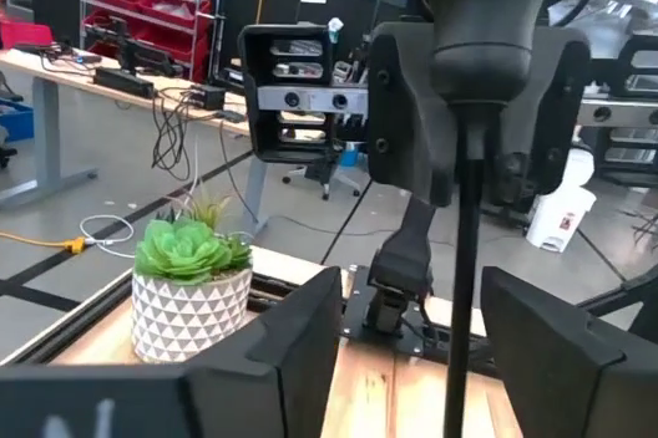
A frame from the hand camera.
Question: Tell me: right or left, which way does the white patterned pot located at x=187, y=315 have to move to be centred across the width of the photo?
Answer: Right

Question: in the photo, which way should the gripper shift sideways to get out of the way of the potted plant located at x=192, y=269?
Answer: Right

